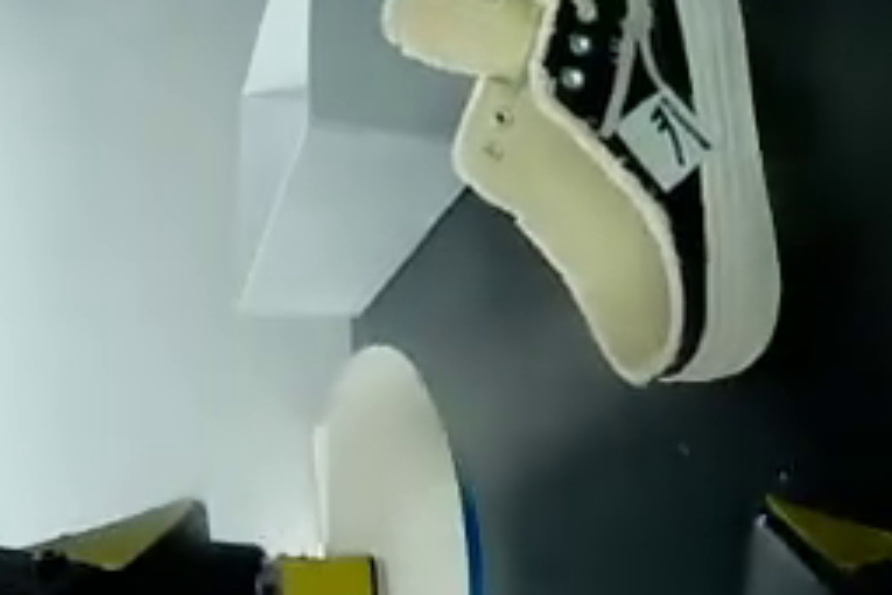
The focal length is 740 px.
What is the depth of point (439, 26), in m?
0.333
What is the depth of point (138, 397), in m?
1.502
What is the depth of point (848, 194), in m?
0.258
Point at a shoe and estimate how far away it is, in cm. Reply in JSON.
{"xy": [606, 131], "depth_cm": 27.4}
